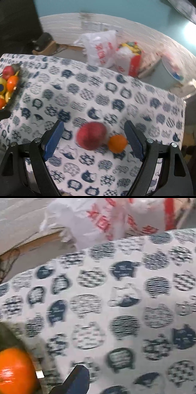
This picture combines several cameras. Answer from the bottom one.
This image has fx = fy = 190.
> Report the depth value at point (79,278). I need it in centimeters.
It's roughly 28.5 cm from the lens.
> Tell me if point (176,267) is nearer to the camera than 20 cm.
no
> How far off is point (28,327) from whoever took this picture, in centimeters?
Roughly 28.1 cm from the viewpoint.
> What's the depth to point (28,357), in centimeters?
21.3 cm.
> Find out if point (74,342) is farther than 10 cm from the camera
yes
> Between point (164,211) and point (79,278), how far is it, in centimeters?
Approximately 45.7 cm.
